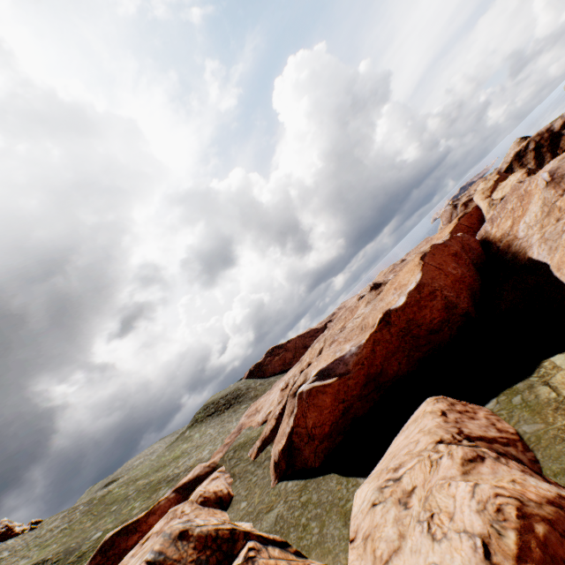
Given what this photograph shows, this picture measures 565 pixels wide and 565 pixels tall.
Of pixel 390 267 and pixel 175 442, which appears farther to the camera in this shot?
pixel 390 267

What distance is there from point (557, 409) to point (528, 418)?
1.44 metres

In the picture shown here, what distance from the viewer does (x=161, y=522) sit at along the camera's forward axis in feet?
77.0

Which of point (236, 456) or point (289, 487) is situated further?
point (236, 456)

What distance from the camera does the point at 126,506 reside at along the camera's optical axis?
37312 millimetres

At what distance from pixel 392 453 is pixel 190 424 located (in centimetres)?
5727

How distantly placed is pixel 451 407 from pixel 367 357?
28.2 feet

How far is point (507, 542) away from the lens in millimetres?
7730

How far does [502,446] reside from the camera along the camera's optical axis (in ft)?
45.3

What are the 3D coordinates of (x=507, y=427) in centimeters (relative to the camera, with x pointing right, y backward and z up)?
(1237, -1555, -800)

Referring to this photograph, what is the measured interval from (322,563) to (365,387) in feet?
45.1

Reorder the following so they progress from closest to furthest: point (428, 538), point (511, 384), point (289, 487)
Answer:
point (428, 538), point (511, 384), point (289, 487)

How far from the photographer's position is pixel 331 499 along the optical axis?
61.6 ft

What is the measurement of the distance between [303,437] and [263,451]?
874cm

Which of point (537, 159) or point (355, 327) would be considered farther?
point (537, 159)

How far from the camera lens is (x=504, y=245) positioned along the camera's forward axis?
37.5 metres

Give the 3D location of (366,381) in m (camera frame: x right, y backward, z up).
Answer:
(7.73, -25.89, -9.10)

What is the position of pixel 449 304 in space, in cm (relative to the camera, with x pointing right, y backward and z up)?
(1713, -2892, -221)

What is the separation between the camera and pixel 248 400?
188 feet

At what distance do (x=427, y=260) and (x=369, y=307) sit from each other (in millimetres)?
11341

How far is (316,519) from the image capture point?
17891mm

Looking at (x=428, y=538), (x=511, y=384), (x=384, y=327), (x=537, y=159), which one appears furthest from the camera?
(x=537, y=159)

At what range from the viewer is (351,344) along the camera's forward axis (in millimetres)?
27406
